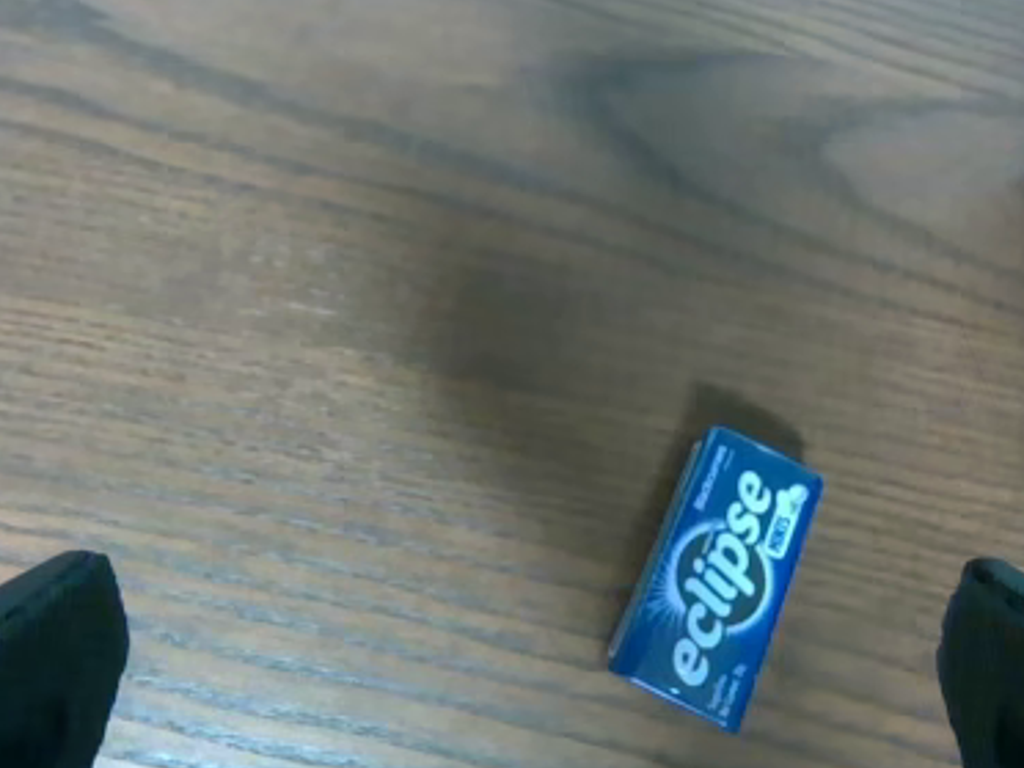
### From the image, estimate how long the blue mint pack seen at (706, 601) really is. Answer in inches. A rough figure will do. Digits only.
3

